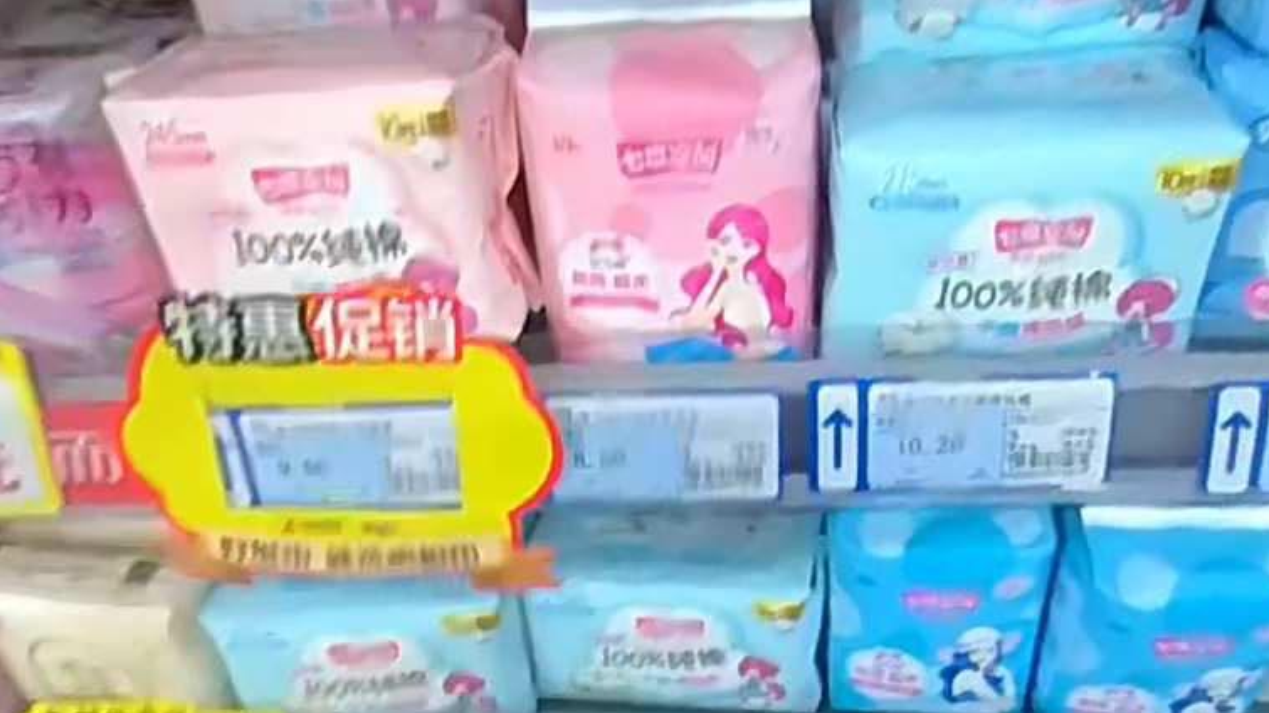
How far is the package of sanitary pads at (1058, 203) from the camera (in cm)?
32.5
